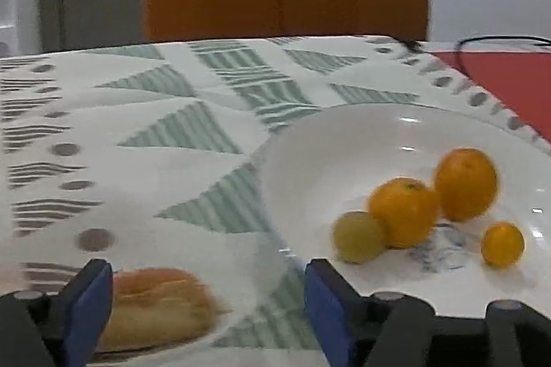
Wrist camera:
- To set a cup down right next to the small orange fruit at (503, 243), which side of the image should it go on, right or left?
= right
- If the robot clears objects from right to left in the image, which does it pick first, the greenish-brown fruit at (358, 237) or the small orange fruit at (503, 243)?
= the small orange fruit
